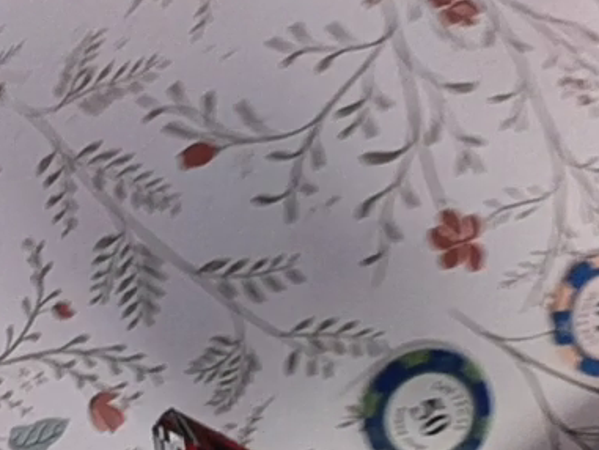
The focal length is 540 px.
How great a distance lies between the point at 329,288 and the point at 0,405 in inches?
4.31

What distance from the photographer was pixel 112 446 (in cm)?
14.4

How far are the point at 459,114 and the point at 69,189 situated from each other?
11.9 centimetres

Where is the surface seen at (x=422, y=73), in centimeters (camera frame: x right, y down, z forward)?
(3.7, -4.7, 15.7)

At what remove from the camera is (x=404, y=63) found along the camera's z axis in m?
0.157

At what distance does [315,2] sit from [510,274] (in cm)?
10.3

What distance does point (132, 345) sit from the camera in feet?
0.483

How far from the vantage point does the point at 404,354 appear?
5.85 inches

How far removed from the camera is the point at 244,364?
14.8cm

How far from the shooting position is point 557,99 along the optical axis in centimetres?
15.8

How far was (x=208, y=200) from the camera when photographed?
0.151m

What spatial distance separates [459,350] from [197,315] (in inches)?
3.04

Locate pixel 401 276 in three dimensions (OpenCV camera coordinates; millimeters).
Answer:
(29, 15, 151)

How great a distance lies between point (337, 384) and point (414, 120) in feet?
0.265

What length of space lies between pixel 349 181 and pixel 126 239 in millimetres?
66

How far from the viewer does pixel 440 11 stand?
15.9cm

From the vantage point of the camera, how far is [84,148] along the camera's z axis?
0.497 feet

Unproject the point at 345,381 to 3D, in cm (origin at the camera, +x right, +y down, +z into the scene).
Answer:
(1.3, 4.5, 14.8)
